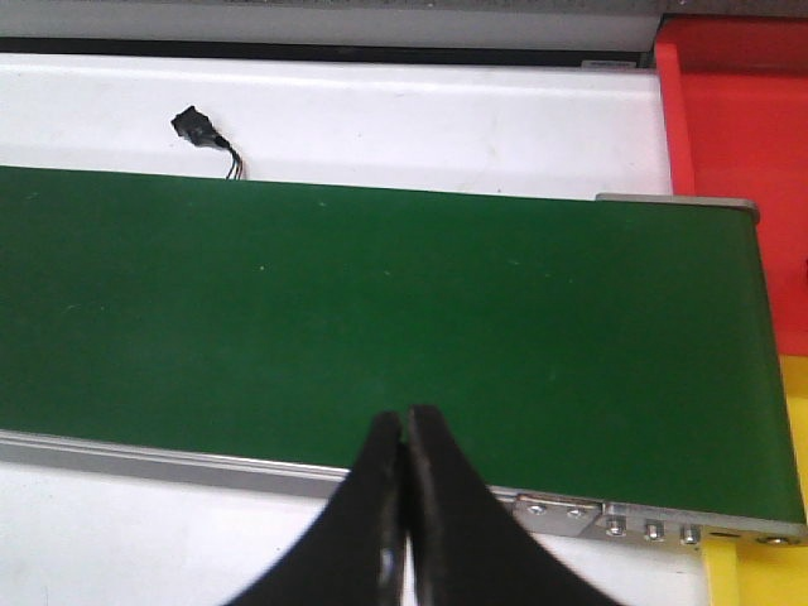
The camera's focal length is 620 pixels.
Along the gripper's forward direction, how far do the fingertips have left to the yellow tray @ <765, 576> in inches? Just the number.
5.0

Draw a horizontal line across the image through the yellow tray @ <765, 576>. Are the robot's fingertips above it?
yes

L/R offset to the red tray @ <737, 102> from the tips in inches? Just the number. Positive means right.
+8.8

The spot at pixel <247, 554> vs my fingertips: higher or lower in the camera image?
lower

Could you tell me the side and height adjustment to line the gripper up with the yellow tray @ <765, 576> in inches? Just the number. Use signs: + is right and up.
(+6.5, -6.1)

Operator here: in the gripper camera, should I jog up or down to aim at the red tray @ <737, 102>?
up

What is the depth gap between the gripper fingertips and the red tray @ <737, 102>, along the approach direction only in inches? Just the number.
13.7

